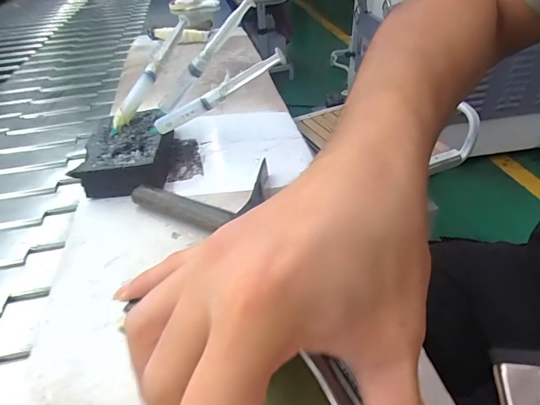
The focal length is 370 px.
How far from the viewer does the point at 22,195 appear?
48.6cm

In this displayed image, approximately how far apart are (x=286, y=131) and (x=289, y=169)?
0.281 ft

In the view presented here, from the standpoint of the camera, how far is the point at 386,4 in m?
1.55

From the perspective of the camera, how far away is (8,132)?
633mm

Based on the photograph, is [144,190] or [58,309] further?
[144,190]

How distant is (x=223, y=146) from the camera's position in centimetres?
44.4

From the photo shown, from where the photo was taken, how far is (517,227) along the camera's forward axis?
5.163 ft

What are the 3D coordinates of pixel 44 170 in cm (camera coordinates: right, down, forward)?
(-32.0, -4.5, 52.5)

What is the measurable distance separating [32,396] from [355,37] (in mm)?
2018

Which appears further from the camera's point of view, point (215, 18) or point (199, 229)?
point (215, 18)

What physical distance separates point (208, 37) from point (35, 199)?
48.9 centimetres

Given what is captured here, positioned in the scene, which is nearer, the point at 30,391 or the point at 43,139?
the point at 30,391

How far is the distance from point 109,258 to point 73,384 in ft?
0.36

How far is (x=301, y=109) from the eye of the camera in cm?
216.9

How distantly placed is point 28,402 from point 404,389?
0.22 metres

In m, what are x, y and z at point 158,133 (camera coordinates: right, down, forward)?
(-0.121, -0.075, 0.404)

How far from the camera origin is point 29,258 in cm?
39.3

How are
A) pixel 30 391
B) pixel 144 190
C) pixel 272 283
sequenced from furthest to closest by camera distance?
pixel 144 190
pixel 30 391
pixel 272 283

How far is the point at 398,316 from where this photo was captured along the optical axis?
0.14 metres

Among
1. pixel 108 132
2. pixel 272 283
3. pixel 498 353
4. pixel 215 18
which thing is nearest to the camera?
pixel 272 283

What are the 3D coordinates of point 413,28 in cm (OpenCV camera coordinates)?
(9.5, -11.5, 24.5)

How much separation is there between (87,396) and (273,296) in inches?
6.90

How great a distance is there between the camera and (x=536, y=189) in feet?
5.17
